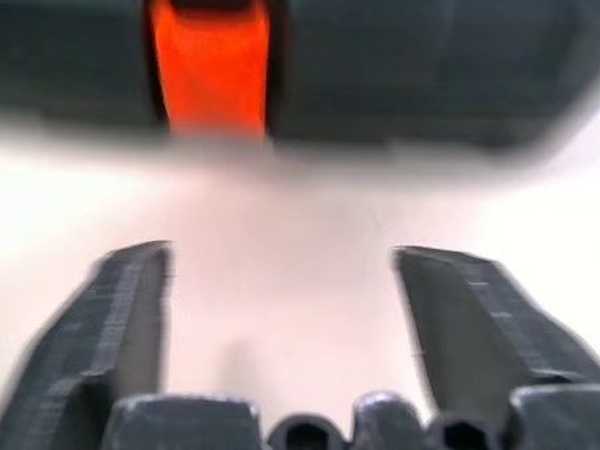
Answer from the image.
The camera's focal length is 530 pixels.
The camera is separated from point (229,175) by 157 mm.
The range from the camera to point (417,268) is 100 mm.
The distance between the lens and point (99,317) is 69 mm.
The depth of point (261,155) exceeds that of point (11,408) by 105 mm.
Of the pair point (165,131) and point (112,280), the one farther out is point (165,131).
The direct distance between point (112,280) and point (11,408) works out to 24 mm.
